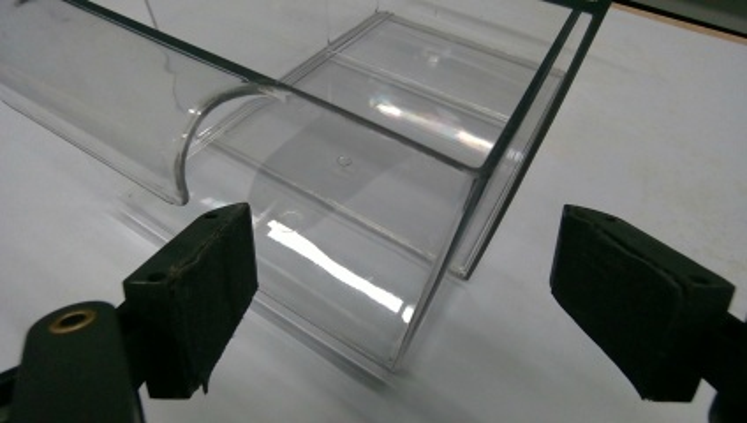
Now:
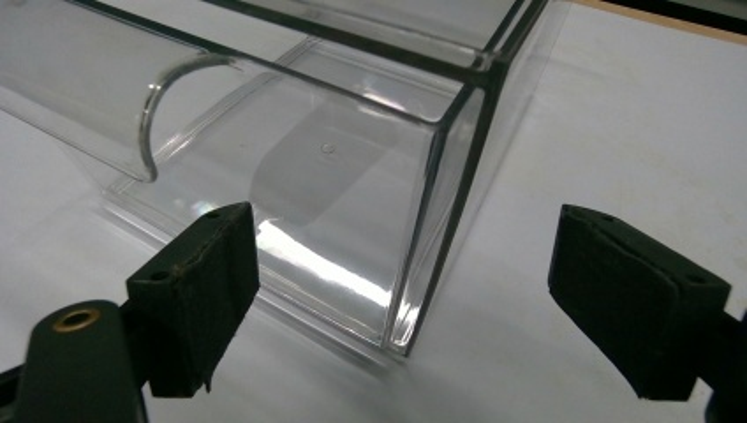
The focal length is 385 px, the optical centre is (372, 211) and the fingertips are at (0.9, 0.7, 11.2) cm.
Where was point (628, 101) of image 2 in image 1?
[654, 92]
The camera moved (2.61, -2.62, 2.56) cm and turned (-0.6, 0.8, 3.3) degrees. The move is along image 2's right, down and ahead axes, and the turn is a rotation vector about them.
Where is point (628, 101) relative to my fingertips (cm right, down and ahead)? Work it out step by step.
Match in image 1: (654, 92)
Lens distortion: small
Corrected for the turn = (654, 92) rotated by (0.6, -0.8, -3.3) degrees = (639, 73)
Parallax in y = 73 - 101 = -28 px
Pixels from centre = 73 - 211 = -138 px
Depth = (focal length * move down - pixels from centre * move ahead) / parallax = (385 * (-2.62) - (-138) * 2.56) / (-28) = (-1008.7 - (-353.28)) / (-28) = -655.42 / (-28) = 23.4 cm
Right of the camera: about 15.7 cm
Down from the camera: about -6.8 cm
Offset = (right, down, depth) - fingertips = (15.7, -6.8, 23.4) - (0.9, 0.7, 11.2) = (14.8, -7.5, 12.2) cm
Between the fingers? no
